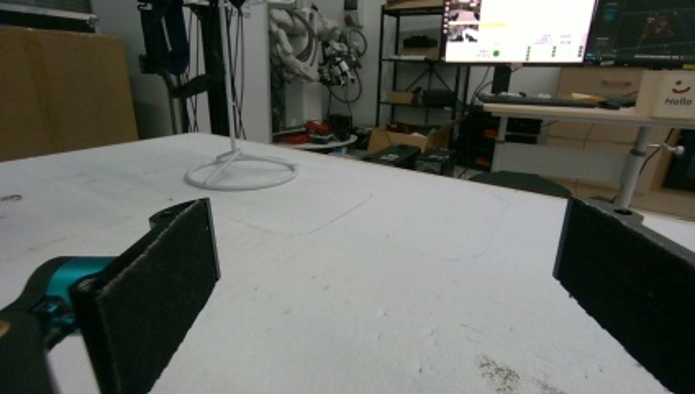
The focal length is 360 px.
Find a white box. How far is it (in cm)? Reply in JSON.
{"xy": [667, 87], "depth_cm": 112.8}
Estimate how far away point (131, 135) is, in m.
1.841
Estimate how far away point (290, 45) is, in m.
2.863
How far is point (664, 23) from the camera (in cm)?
137.3
